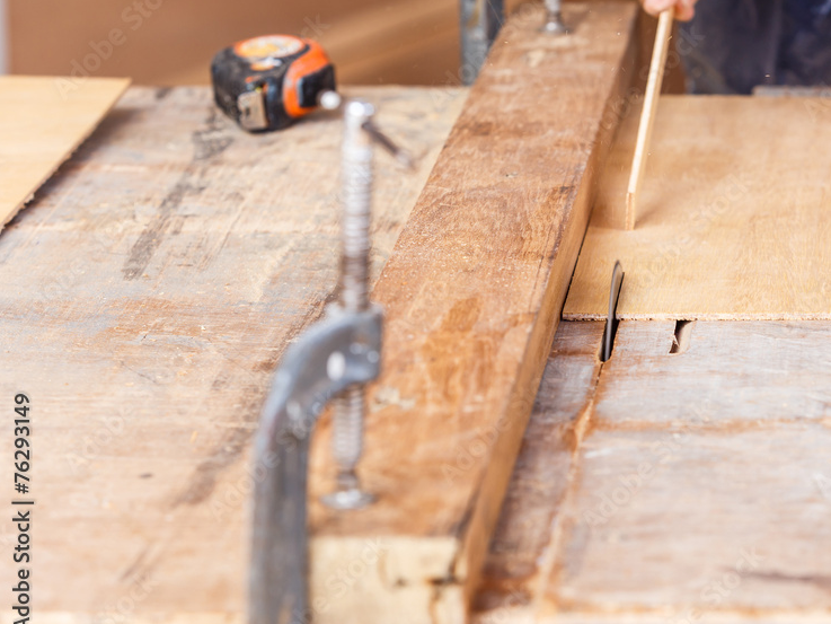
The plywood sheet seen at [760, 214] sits 1.01m from the camera.
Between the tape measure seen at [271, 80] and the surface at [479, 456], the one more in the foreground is the surface at [479, 456].
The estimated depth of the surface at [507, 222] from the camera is 0.94m.
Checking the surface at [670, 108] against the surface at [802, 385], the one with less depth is the surface at [802, 385].
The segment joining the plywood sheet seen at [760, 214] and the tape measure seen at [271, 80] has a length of 0.33m.
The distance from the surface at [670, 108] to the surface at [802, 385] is 0.35m.
